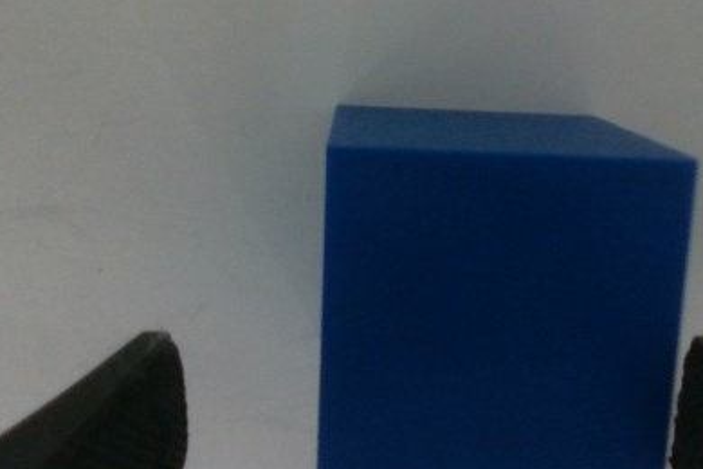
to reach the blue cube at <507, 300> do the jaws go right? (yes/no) yes
